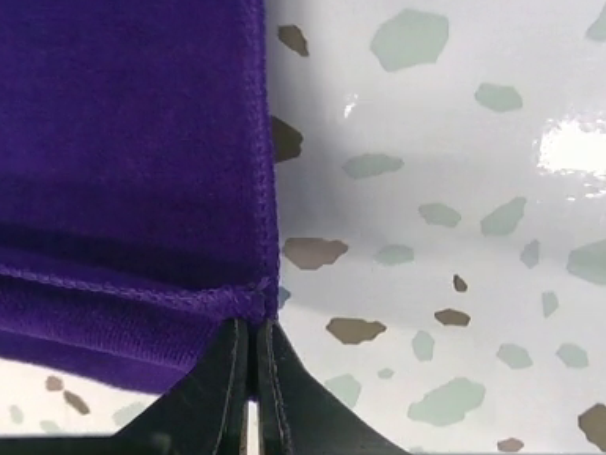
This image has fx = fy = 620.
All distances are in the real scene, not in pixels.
Going straight from point (572, 95) to point (169, 117) covers 10.7 centimeters.
Of point (46, 183) and point (572, 95), nearest the camera position is point (572, 95).
The depth at point (93, 292) is 20.3 centimeters.
